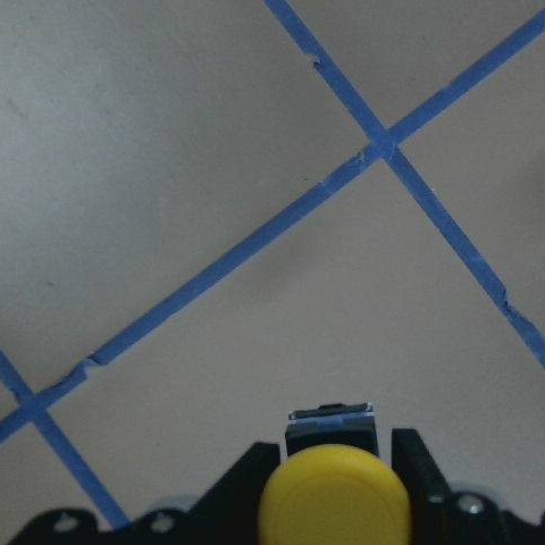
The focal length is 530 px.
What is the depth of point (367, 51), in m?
0.286
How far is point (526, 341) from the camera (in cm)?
28.8
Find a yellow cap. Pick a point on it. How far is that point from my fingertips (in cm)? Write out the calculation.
Where the fingertips would meet: pixel (330, 463), depth ≈ 16.0 cm
Yellow cap: pixel (332, 494), depth ≈ 13.0 cm
Forward = object depth - fingertip depth = 13.0 - 16.0 = -3.0 cm
Right of the fingertips ≈ -0.2 cm
Down from the fingertips ≈ -0.3 cm
Total distance = sqrt(forward^2 + right^2 + down^2) = sqrt((-3.0)^2 + (-0.2)^2 + (-0.3)^2) = 3.0 cm
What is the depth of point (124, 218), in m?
0.289
